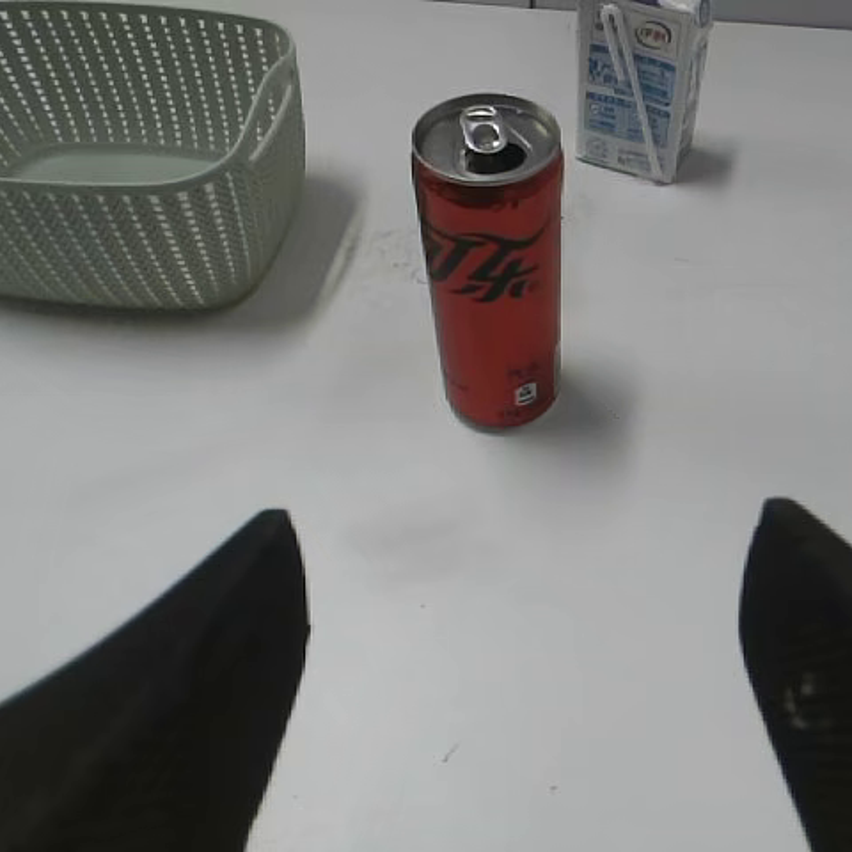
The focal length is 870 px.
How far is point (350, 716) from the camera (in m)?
0.336
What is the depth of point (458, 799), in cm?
31.4
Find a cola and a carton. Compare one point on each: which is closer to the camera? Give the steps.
Cola: at (489, 261), depth ~ 34.2 cm
Carton: at (641, 86), depth ~ 50.0 cm
Compare the depths: 34.2 < 50.0
Closer to the camera: cola
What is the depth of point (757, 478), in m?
0.397
